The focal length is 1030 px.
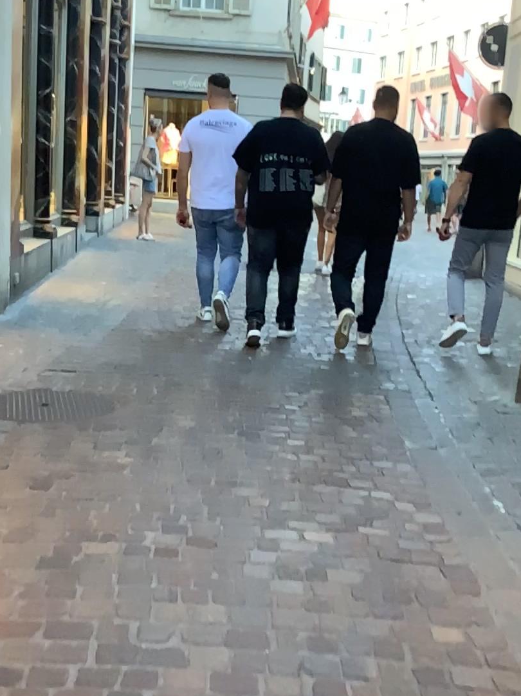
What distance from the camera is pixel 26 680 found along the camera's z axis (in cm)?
240

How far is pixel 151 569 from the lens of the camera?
3.10 metres

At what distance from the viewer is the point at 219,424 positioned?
474 cm

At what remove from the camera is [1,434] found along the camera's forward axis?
4434mm

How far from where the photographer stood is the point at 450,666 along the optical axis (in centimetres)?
263

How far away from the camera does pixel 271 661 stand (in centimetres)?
257

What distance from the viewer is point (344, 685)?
8.14 ft

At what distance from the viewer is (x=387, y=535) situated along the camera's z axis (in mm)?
3604

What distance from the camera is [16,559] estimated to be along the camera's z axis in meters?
3.12
